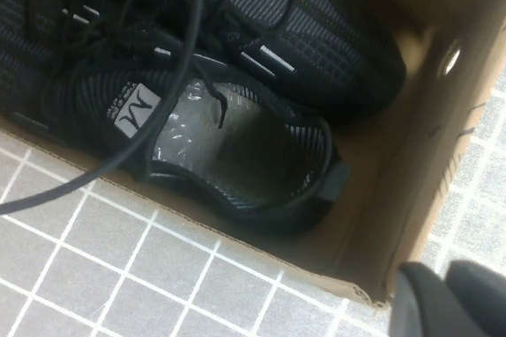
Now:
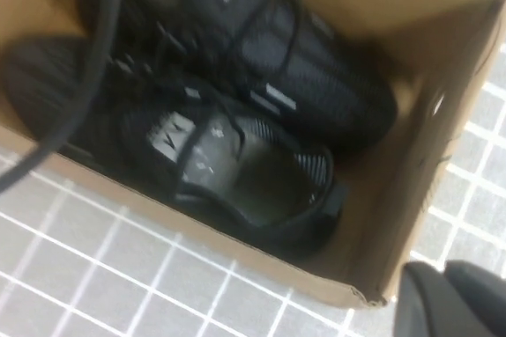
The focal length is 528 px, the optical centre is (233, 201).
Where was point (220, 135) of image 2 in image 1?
[200, 101]
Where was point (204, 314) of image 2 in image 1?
[185, 300]
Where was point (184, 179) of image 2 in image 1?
[156, 154]
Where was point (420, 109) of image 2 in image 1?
[429, 67]
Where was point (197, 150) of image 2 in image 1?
[172, 117]
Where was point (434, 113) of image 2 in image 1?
[446, 71]
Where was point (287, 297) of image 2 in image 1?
[277, 280]
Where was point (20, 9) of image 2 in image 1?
out of view
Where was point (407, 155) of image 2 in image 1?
[415, 119]
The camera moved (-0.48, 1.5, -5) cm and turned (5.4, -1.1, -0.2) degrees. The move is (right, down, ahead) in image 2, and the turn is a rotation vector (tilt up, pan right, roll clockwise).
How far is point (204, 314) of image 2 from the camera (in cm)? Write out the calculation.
Same point in image 1: (185, 300)
Lens distortion: small
Corrected for the turn = (185, 300) rotated by (-5.4, 1.1, 0.2) degrees = (194, 352)
Shift in y = 352 - 314 = 38 px
Pixels from centre = 352 - 201 = 151 px
Depth = (focal length * move down - pixels from centre * move ahead) / shift = (528 * 1.5 - 151 * (-5)) / 38 = (792 - (-755)) / 38 = 1547 / 38 = 40.7 cm
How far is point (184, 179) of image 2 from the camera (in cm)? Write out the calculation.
Same point in image 1: (156, 154)
Lens distortion: small
Corrected for the turn = (156, 154) rotated by (-5.4, 1.1, 0.2) degrees = (167, 204)
Shift in y = 204 - 179 = 25 px
Pixels from centre = 204 - 201 = 3 px
Depth = (focal length * move down - pixels from centre * move ahead) / shift = (528 * 1.5 - 3 * (-5)) / 25 = (792 - (-15)) / 25 = 807 / 25 = 32.3 cm
